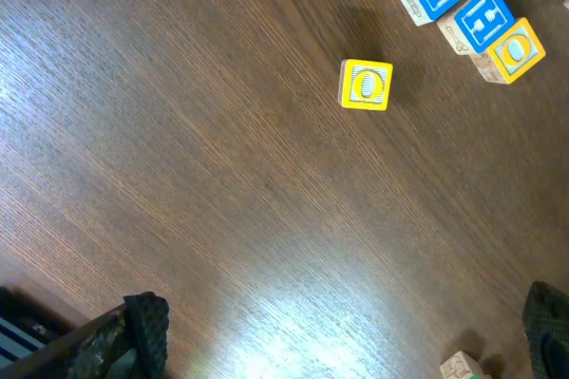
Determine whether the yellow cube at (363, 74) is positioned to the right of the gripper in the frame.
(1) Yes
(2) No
(1)

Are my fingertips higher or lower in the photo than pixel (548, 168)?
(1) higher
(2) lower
(2)

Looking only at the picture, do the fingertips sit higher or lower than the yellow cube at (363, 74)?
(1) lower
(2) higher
(1)

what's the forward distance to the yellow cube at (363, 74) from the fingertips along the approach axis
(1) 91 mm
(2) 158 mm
(2)

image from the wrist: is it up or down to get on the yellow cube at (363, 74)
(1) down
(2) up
(2)

